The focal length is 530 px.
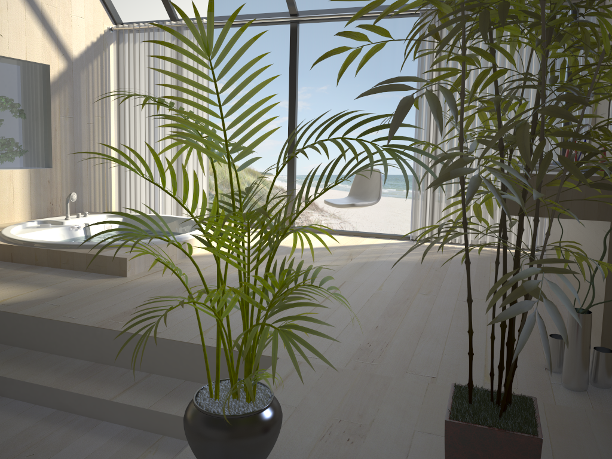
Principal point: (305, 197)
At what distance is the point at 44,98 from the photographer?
499cm

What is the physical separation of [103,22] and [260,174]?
384 inches

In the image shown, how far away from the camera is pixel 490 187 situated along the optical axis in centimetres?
96

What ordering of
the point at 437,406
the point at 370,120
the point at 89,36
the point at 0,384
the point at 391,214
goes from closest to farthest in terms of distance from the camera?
the point at 370,120
the point at 437,406
the point at 0,384
the point at 89,36
the point at 391,214

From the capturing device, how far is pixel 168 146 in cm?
168

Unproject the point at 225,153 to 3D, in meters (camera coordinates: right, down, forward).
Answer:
(-0.19, -0.11, 1.27)

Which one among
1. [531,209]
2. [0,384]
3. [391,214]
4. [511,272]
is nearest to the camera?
[511,272]

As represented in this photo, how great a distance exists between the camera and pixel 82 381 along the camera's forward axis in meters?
2.29

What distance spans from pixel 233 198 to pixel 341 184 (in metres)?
14.2

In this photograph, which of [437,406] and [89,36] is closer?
[437,406]

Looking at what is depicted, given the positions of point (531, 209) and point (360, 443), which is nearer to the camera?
point (360, 443)

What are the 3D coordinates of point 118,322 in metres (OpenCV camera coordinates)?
(-0.90, 0.60, 2.54)

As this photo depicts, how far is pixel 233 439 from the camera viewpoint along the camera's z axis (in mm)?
1270

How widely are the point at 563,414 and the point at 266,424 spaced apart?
1056mm

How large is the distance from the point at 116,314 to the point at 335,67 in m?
13.3

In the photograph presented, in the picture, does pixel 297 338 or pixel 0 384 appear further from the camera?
pixel 0 384

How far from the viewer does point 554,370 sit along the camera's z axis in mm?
2075

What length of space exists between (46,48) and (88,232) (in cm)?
177

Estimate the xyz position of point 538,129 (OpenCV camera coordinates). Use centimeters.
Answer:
(52, -15, 119)

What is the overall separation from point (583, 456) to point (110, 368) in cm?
192

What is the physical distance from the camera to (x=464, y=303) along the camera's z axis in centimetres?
298

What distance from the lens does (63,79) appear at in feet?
16.9

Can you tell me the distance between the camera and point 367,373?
79.9 inches
